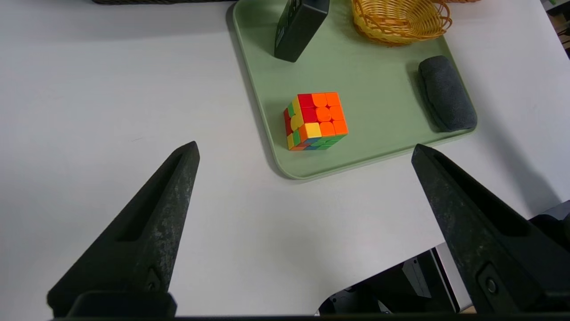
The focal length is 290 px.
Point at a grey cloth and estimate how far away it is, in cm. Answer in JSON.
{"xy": [450, 105], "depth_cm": 43.3}
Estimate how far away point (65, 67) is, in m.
0.32
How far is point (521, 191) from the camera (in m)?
0.49
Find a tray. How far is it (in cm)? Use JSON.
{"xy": [345, 65], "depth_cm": 43.9}
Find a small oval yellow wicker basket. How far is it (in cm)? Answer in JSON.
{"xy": [398, 22], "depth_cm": 48.0}
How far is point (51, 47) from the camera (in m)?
0.32
